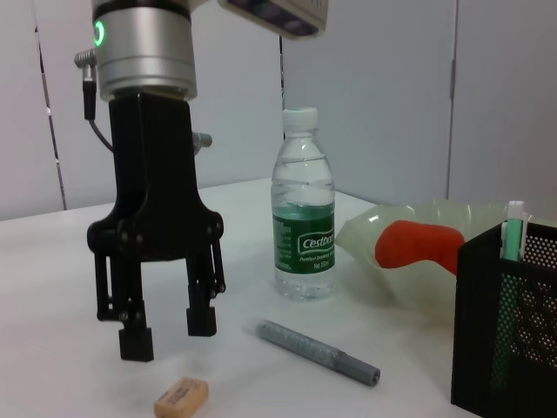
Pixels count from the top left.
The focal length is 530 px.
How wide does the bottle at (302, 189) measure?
Approx. 5.8 centimeters.
